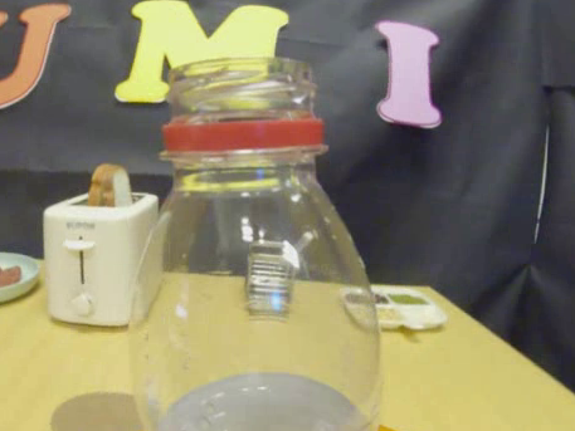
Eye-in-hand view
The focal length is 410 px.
Tell me which of the spot at pixel (474, 267) and the white toaster seen at (98, 256) is more distant from the lens.
=> That would be the spot at pixel (474, 267).
How far back from the lens is the small dish seen at (399, 308)?
=> It's 0.597 metres away.
Give the range difference of the spot at pixel (448, 246) relative to the spot at pixel (86, 332).
=> It's 0.481 metres deeper.
Distance of the orange coaster seen at (92, 424) from camera < 0.37 metres?
=> Yes.
Less than 2 metres from the camera: is that where the spot at pixel (447, 280) is?
=> Yes.
